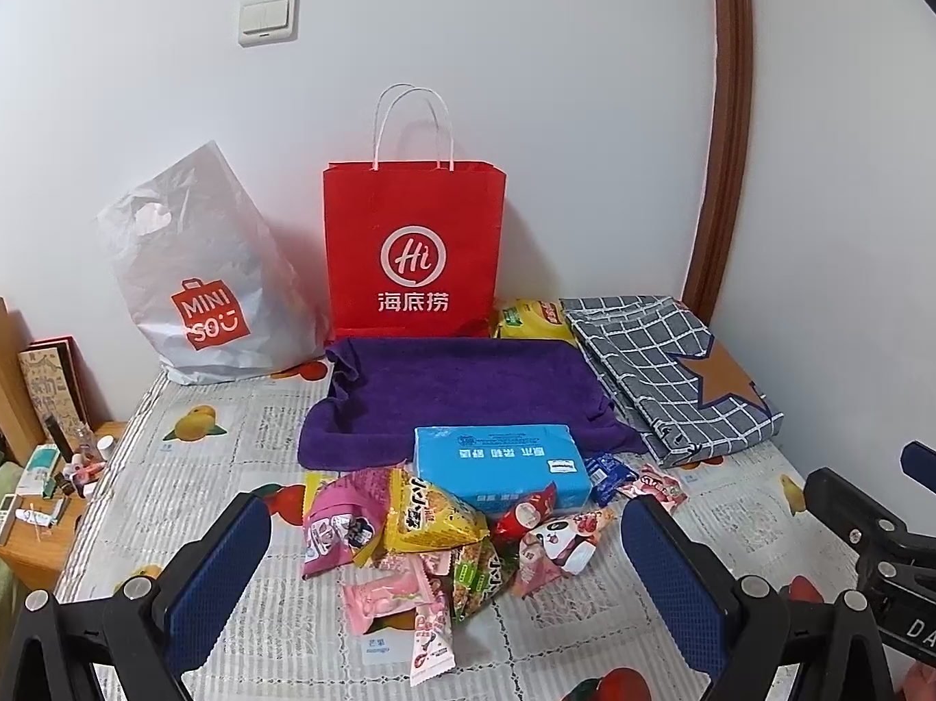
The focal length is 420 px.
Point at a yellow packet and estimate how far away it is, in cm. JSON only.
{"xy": [425, 521], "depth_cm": 30.3}
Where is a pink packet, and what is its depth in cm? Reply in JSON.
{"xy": [391, 595], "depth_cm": 27.6}
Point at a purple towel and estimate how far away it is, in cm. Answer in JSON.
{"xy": [391, 387], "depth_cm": 54.5}
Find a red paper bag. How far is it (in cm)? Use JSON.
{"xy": [410, 230], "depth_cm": 51.0}
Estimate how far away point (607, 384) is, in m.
0.545
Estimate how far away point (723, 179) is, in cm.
60.5
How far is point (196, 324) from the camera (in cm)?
47.9
